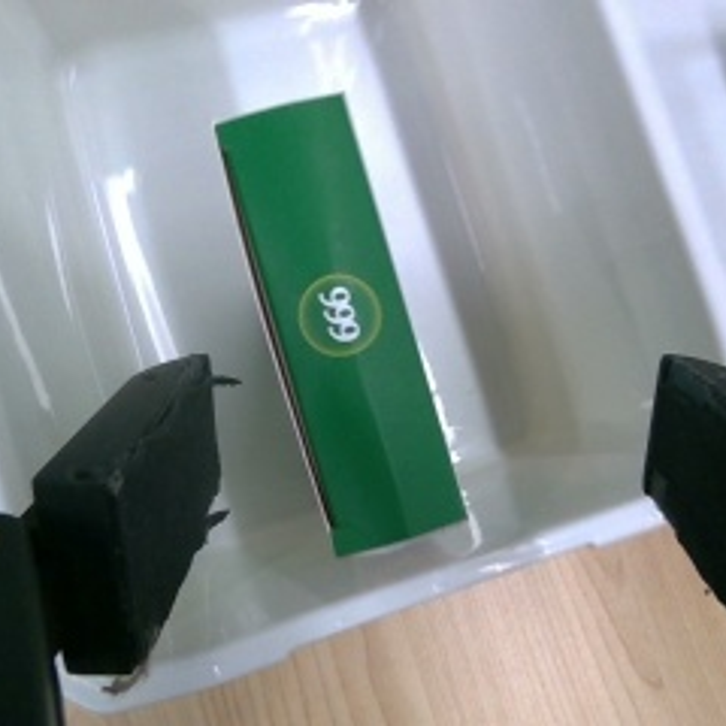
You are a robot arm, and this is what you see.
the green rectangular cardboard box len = 9 cm.
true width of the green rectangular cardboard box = 3 cm.
